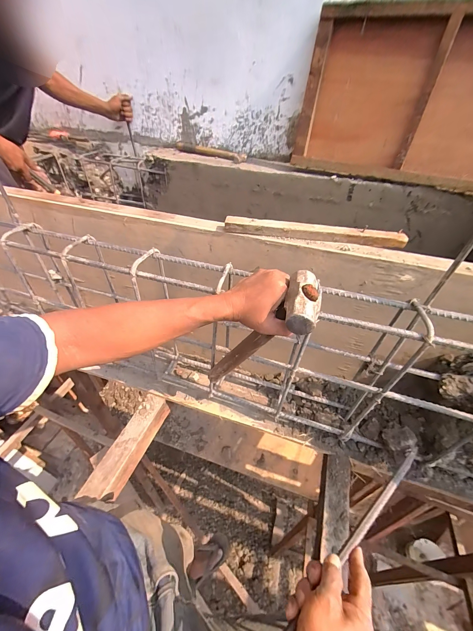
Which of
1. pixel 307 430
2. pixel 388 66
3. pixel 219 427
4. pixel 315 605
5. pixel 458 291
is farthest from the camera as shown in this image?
pixel 219 427

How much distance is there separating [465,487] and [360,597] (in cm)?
41.9

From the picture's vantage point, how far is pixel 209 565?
3.168 feet

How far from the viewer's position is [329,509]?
518 millimetres

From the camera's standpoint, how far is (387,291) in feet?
1.582

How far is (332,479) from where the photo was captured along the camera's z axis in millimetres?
560

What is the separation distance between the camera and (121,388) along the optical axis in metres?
1.876

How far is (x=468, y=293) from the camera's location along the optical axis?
1.422ft

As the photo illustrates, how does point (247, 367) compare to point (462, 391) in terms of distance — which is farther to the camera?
point (247, 367)

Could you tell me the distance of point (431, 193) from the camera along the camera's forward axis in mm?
813

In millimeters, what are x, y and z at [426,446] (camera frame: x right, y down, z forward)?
(397, 275, 535)

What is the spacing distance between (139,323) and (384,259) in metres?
0.427

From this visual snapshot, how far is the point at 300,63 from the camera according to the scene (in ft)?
2.763

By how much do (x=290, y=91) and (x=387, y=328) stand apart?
98.1 centimetres

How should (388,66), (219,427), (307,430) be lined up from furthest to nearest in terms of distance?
(219,427) > (388,66) > (307,430)

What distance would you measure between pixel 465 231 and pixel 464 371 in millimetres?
625

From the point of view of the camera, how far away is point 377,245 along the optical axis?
0.493 meters

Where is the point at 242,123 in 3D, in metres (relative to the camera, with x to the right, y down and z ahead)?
(0.023, -0.761, 1.013)

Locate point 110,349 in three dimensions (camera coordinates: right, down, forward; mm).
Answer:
(-173, 46, 351)

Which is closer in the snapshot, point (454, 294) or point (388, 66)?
point (454, 294)

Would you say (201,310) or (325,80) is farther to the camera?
(325,80)

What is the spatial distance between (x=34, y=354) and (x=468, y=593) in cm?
196.4

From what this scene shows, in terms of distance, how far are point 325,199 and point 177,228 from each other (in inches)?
24.75
